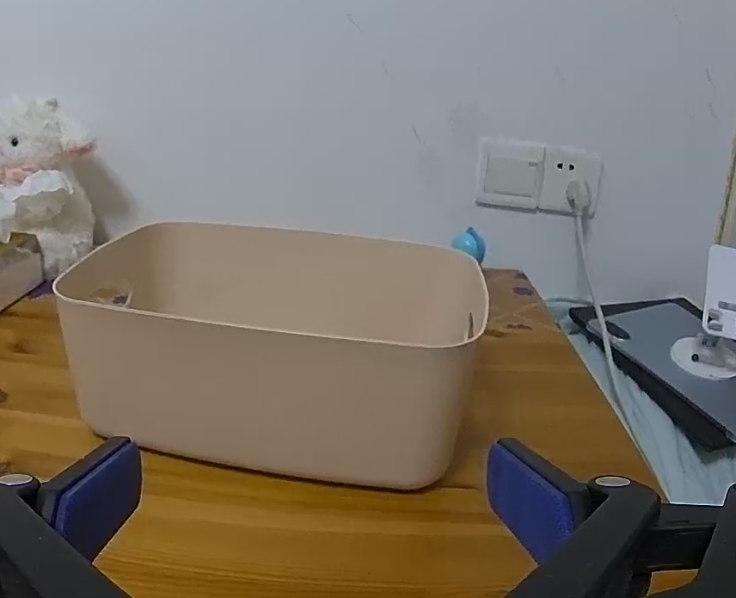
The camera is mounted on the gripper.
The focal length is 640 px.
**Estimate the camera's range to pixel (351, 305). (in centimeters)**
57.9 cm

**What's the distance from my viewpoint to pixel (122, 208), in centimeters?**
83.7 cm

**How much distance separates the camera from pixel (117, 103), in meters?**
0.779 m

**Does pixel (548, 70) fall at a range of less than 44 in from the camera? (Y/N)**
Y

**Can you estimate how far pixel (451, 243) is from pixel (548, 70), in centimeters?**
27.2 cm

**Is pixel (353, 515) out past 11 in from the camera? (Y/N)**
Y

